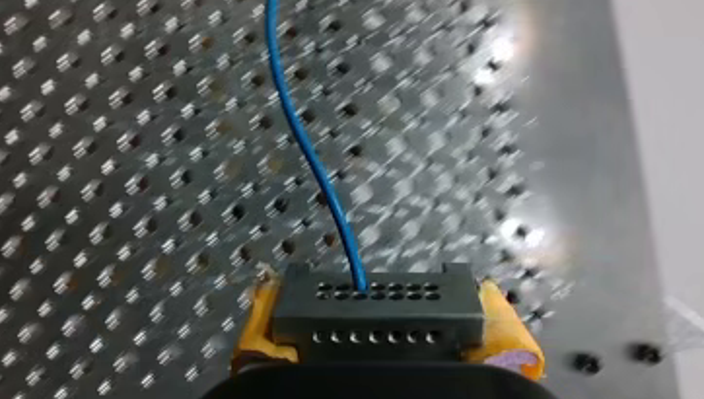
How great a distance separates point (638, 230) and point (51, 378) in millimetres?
278

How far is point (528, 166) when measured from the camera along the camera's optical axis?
273 millimetres

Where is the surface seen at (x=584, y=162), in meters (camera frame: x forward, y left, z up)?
(0.273, -0.109, 0.017)

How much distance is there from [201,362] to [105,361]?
0.140 ft

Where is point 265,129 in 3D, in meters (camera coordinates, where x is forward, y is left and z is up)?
(0.274, 0.040, 0.032)

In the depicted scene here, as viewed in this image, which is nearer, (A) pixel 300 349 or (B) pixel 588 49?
(A) pixel 300 349

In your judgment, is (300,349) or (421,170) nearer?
(300,349)

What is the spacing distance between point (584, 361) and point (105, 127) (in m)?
0.246

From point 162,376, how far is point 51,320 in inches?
2.19

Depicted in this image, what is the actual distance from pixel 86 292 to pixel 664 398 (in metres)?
0.271

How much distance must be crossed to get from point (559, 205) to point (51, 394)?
0.248 meters

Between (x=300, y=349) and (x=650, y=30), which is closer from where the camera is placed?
(x=300, y=349)

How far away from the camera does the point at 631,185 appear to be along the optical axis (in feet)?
0.896

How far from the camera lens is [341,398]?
83mm

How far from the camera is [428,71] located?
0.274 m

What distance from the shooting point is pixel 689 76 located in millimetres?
288

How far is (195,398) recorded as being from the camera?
10.50 inches

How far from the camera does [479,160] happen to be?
0.273 metres

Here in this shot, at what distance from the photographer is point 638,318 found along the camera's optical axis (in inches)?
10.65

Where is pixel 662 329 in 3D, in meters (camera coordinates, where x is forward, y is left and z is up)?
(0.270, -0.146, -0.061)

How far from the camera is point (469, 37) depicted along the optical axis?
0.902ft
